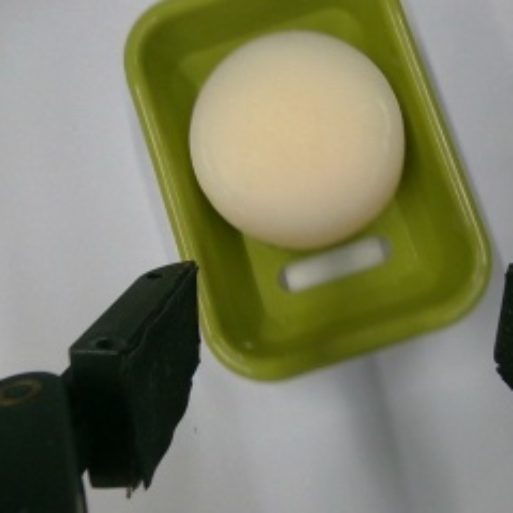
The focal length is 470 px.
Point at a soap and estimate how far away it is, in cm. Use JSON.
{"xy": [298, 135], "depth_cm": 13.4}
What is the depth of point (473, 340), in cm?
17.3
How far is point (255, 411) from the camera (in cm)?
17.5
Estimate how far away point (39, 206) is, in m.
0.19
